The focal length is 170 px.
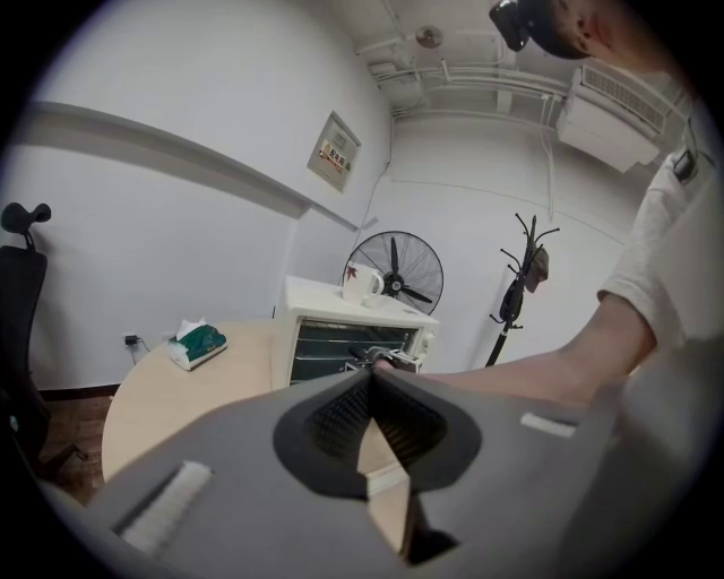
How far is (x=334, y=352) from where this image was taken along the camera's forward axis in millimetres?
379

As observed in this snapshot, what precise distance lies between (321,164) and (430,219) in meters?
1.067

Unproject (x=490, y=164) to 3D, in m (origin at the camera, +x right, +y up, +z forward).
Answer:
(1.214, 1.204, 1.219)

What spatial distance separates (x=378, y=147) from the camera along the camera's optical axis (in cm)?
154.0

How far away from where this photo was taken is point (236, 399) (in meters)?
0.296

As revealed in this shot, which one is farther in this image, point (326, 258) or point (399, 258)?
point (326, 258)

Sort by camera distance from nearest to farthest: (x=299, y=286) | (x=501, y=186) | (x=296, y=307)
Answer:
(x=296, y=307) < (x=299, y=286) < (x=501, y=186)

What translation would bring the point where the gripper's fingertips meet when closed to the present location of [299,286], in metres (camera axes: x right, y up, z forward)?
(-0.170, 0.056, 0.291)

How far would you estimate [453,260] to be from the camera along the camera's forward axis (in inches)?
55.20

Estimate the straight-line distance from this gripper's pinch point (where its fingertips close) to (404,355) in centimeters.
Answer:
25.6

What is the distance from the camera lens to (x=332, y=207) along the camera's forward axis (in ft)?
4.398

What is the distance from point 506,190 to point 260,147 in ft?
6.370

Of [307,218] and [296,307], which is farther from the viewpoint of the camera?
[307,218]

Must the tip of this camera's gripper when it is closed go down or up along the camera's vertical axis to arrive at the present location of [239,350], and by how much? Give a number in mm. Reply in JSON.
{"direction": "down", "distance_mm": 148}

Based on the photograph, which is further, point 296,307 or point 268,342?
point 268,342

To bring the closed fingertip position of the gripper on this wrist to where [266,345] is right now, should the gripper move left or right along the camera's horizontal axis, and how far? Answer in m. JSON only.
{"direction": "left", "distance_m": 0.361}

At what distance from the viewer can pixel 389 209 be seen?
1.681 m

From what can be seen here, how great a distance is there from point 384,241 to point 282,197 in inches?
32.06

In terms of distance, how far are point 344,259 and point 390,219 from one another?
636 mm

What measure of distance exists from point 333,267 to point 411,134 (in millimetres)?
1844

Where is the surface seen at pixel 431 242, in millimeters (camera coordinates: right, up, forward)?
(609, 419, 1489)

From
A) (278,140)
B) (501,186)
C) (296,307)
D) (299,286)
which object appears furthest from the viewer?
(501,186)

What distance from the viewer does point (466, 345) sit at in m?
1.324

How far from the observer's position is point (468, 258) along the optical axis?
4.398 feet

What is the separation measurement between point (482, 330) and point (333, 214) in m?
1.642

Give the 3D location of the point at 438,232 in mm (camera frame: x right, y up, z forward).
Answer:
(672, 514, 1466)

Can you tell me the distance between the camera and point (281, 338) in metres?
0.303
